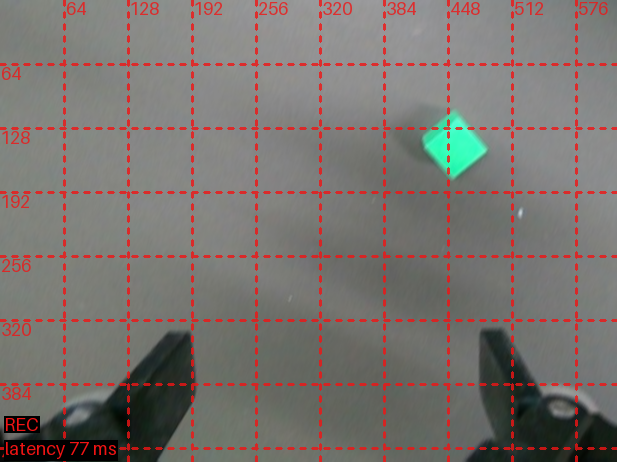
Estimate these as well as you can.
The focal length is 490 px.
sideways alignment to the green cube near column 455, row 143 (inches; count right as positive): 3
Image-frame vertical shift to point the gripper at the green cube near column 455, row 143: up
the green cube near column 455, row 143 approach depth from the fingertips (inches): 9
